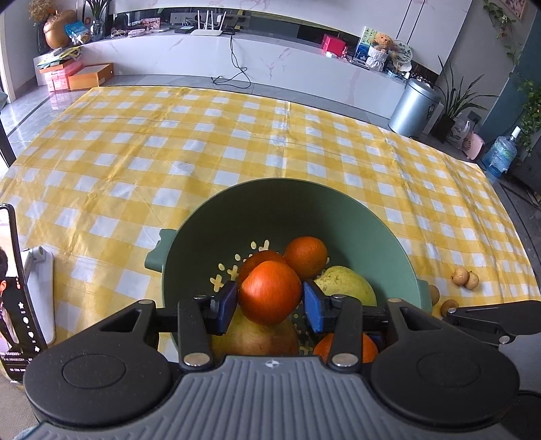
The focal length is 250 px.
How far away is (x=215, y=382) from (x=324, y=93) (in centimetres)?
179.8

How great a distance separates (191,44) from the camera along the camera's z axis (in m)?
1.261

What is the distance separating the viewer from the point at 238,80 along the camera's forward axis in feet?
4.848

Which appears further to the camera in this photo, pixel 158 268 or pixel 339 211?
pixel 339 211

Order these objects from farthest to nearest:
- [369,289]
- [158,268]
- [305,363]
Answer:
[369,289] → [158,268] → [305,363]

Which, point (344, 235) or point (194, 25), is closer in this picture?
point (344, 235)

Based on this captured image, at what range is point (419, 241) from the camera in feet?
1.073

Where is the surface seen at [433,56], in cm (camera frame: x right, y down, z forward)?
(128.4, -134.6, 134.6)

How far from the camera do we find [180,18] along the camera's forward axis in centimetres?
126.7

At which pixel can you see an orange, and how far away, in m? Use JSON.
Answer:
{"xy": [270, 291], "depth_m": 0.134}

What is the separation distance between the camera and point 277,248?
0.881 feet

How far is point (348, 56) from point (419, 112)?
62.9 centimetres

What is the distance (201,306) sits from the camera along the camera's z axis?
0.104 m

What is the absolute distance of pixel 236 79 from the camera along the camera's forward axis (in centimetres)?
147.3

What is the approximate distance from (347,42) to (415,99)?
0.674 m

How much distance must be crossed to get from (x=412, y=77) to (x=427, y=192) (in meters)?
1.708

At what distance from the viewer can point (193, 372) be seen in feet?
0.185

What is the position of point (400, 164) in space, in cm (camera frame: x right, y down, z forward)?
(25.8, -12.4, 44.7)
